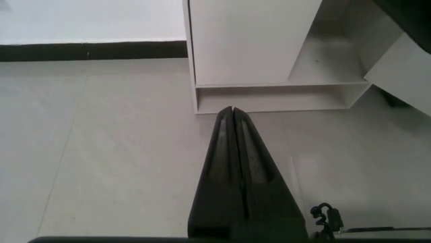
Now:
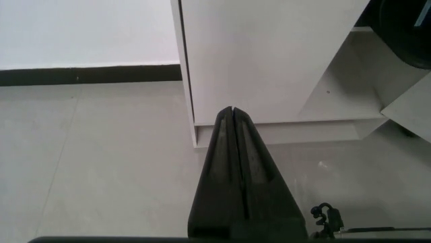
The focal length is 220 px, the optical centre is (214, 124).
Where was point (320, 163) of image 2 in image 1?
[311, 127]
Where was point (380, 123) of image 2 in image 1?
[364, 90]
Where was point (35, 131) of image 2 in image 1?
[50, 100]
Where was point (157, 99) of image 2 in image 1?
[161, 73]
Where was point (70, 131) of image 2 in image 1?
[82, 100]
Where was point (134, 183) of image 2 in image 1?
[141, 144]
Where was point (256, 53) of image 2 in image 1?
[250, 12]
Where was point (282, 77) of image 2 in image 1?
[273, 37]
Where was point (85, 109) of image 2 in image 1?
[95, 82]
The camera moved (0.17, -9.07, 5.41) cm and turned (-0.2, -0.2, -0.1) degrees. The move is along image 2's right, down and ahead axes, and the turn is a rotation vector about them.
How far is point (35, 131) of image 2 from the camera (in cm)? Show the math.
Same point in image 1: (50, 100)
Lens distortion: small
With the camera's turn undone = (50, 100) rotated by (0.2, 0.2, 0.1) degrees = (51, 99)
Disparity in y = 99 - 131 = -32 px
Pixels from centre = 99 - 124 = -25 px
Depth = (focal length * move down - pixels from centre * move ahead) / disparity = (220 * (-9.07) - (-25) * 5.41) / (-32) = (-1995.4 - (-135.25)) / (-32) = -1860.15 / (-32) = 58.1 cm
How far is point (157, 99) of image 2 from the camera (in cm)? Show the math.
Same point in image 1: (161, 73)
Lens distortion: small
With the camera's turn undone = (161, 73) rotated by (0.2, 0.2, 0.1) degrees = (162, 72)
Disparity in y = 72 - 99 = -27 px
Pixels from centre = 72 - 124 = -52 px
Depth = (focal length * move down - pixels from centre * move ahead) / disparity = (220 * (-9.07) - (-52) * 5.41) / (-27) = (-1995.4 - (-281.32)) / (-27) = -1714.08 / (-27) = 63.5 cm
